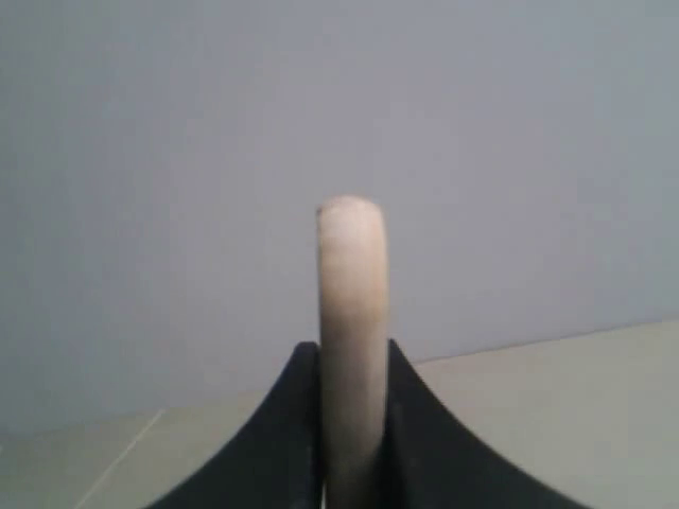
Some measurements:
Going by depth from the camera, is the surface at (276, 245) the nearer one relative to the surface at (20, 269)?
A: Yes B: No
A
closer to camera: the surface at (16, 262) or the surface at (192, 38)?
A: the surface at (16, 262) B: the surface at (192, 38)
B
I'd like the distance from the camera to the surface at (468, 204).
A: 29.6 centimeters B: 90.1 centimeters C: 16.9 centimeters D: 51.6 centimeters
D
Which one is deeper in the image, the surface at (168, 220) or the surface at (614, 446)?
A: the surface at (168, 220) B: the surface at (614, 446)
A
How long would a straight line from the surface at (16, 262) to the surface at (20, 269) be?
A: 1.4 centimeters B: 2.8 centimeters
A
